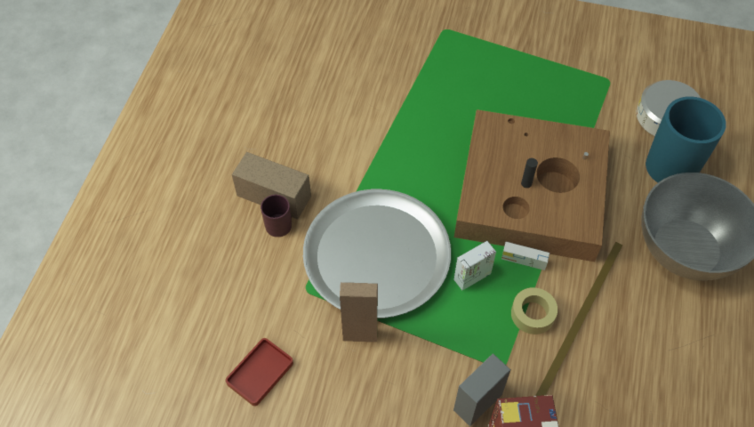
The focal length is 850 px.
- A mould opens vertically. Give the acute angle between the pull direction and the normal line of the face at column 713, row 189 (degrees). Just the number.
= 76
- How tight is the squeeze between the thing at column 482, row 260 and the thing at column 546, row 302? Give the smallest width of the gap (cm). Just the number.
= 5
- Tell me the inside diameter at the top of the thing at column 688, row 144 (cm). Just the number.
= 6
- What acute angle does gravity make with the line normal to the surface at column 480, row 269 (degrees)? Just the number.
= 90
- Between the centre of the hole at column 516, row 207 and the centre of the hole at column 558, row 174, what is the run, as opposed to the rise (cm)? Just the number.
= 8
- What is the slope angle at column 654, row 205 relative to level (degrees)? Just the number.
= 65
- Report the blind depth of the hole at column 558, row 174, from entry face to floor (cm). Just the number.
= 3
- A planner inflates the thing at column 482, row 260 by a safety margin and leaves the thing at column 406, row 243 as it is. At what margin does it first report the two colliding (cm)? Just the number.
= 1
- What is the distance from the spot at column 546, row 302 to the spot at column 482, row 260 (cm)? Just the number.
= 9
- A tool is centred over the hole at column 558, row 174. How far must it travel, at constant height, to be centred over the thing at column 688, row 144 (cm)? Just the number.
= 17
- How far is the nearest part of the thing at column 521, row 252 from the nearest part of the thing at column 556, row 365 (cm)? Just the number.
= 6
